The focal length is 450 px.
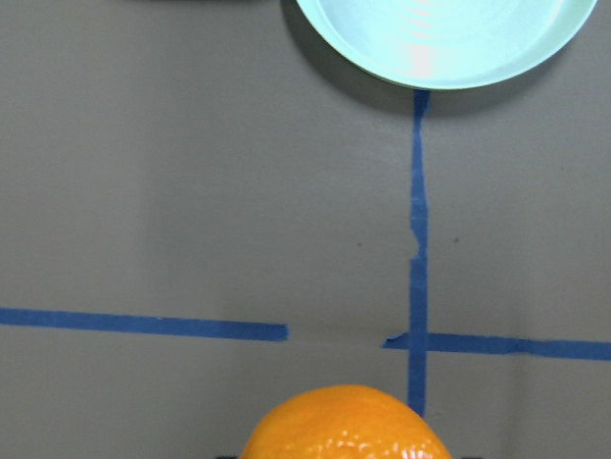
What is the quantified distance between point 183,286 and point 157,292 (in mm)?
16

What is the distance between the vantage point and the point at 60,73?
288 mm

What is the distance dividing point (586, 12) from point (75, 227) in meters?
0.32

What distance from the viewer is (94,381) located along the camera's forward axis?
0.858 ft

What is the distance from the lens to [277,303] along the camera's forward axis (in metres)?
0.26

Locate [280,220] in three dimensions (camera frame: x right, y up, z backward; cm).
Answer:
(-1.5, 0.5, -26.6)

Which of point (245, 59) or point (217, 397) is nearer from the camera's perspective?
point (217, 397)

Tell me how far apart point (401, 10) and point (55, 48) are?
8.66 inches

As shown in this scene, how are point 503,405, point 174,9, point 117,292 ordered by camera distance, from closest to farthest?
1. point 503,405
2. point 117,292
3. point 174,9

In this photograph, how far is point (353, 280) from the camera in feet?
0.85

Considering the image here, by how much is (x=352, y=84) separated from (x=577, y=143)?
0.442 feet

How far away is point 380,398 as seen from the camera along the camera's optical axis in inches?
6.88

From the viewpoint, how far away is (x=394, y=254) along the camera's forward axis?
0.848 feet

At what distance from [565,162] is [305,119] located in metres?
0.15

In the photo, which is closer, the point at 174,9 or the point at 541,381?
the point at 541,381

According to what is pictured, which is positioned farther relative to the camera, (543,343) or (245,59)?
(245,59)

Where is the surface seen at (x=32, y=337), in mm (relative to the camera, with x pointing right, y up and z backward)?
(-160, -64, -267)

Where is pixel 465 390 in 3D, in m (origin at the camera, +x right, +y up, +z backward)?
(0.087, -0.088, -0.245)

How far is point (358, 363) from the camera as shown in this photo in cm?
25.2

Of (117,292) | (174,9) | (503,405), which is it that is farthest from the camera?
(174,9)

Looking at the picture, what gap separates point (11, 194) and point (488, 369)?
0.981 ft

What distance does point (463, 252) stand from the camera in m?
0.26

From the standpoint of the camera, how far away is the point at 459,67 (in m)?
0.26
